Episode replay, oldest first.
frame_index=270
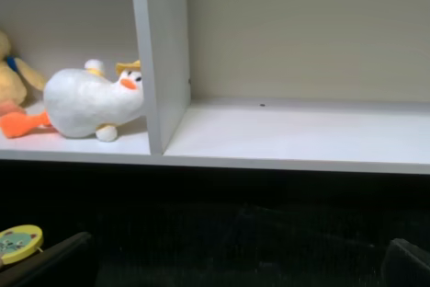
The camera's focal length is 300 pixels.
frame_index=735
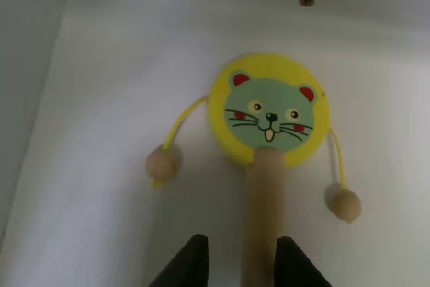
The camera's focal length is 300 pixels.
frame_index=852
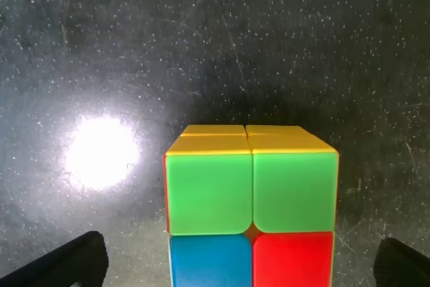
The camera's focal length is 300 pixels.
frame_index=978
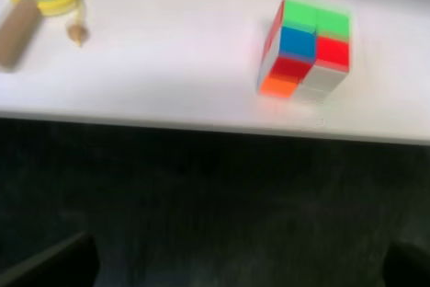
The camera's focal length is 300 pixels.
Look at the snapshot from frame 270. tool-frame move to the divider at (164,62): 84 millimetres to the left / 4 millimetres up / 242 millimetres forward
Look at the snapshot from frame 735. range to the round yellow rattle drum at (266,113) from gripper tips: 52 millimetres
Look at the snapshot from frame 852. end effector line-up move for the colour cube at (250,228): 3 millimetres to the right / 11 millimetres up
